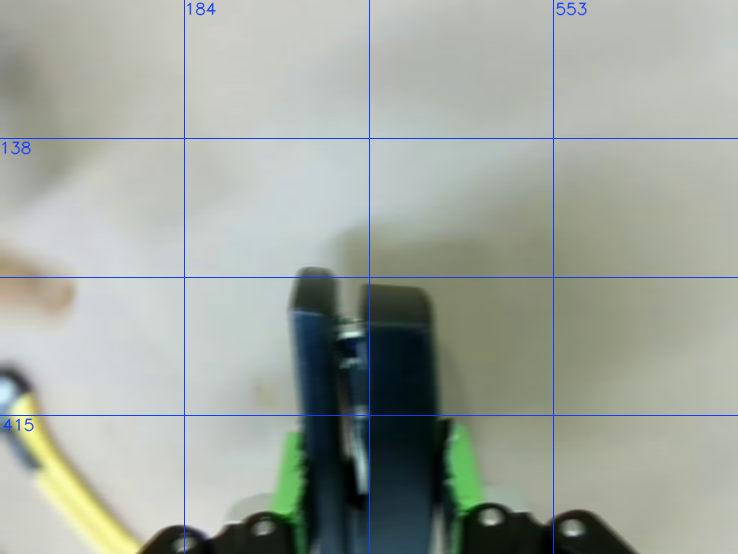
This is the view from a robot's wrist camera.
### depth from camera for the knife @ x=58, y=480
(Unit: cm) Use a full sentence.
The photo places the knife @ x=58, y=480 at a depth of 21.3 centimeters.

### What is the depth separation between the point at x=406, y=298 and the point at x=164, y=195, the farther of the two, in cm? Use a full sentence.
The difference in camera distance, the point at x=164, y=195 minus the point at x=406, y=298, is 3.7 centimeters.

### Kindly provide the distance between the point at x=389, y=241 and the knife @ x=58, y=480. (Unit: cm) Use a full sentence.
The distance from the point at x=389, y=241 to the knife @ x=58, y=480 is 19.6 centimeters.

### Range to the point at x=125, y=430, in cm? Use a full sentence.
The camera is separated from the point at x=125, y=430 by 20.8 centimeters.

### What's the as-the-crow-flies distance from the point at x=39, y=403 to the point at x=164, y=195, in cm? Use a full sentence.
The point at x=39, y=403 and the point at x=164, y=195 sit about 12.6 centimeters from each other.

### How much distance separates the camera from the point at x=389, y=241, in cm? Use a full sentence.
Along the camera's viewing axis, the point at x=389, y=241 is 17.1 centimeters out.

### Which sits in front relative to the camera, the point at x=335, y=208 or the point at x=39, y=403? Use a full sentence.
In the comparison between the point at x=335, y=208 and the point at x=39, y=403, the closer to the camera is the point at x=335, y=208.

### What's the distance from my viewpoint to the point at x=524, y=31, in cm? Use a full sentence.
Along the camera's viewing axis, the point at x=524, y=31 is 14.5 centimeters out.

